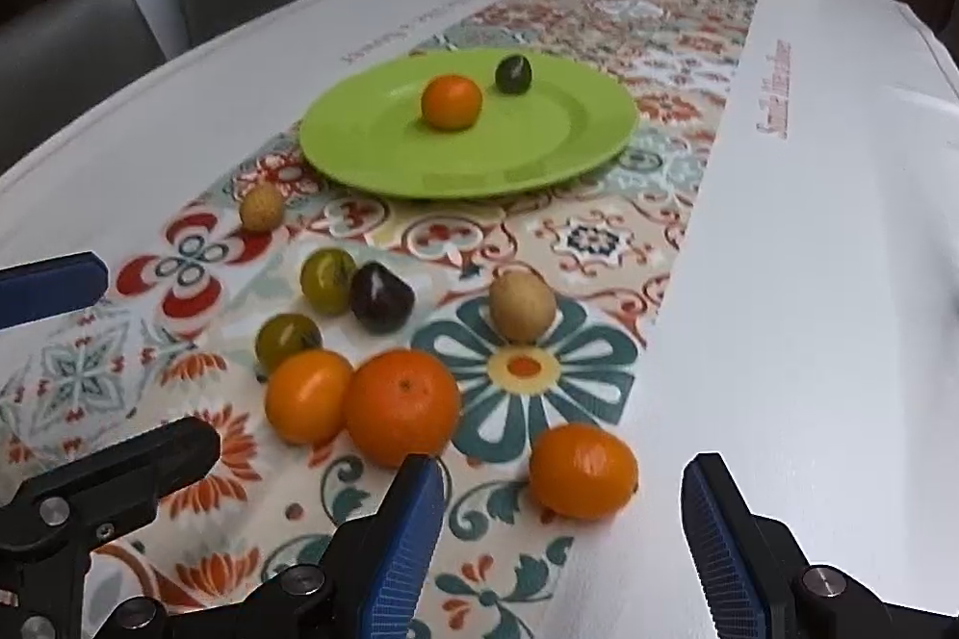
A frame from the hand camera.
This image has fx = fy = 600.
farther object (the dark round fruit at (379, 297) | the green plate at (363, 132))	green plate
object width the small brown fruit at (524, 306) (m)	0.029
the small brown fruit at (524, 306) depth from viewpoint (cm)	23.0
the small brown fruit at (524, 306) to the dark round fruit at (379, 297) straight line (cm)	6.0
